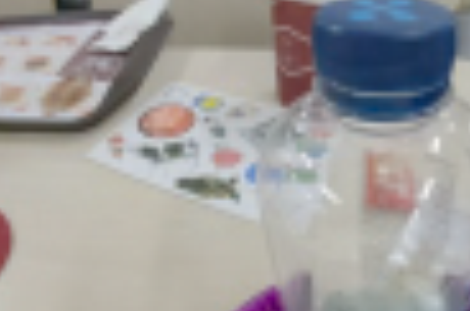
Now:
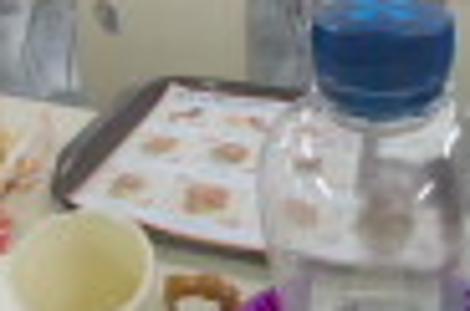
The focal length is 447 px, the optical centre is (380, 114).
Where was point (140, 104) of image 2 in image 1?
out of view
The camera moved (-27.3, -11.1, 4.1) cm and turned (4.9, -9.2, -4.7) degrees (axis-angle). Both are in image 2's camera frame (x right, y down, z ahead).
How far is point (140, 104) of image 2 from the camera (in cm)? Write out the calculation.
In image 1: out of view, so can't triangulate
Depth by eye ≈ 50.9 cm
